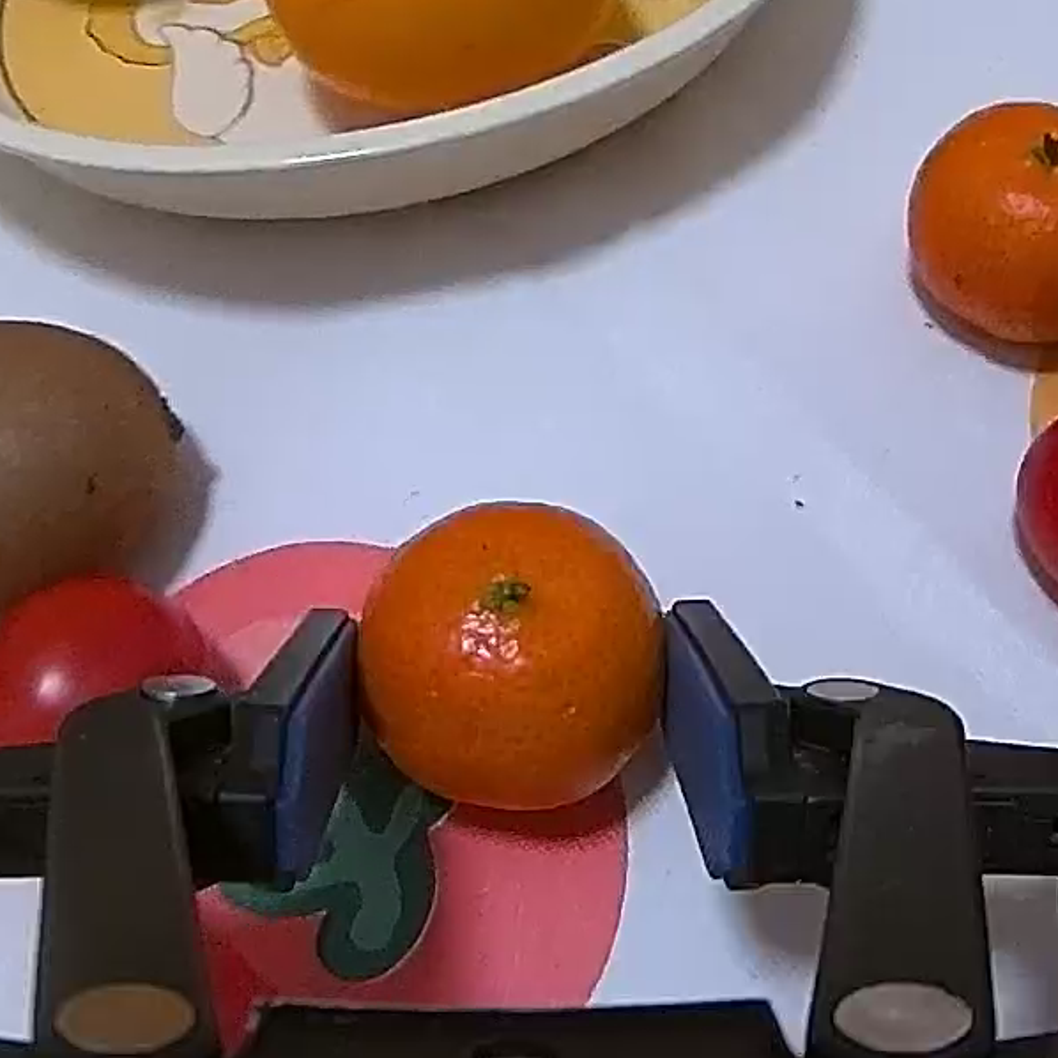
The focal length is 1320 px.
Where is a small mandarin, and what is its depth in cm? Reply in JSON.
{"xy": [512, 653], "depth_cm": 13.5}
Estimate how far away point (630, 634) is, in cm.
14.0
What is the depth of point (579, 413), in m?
0.199
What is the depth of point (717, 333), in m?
0.206
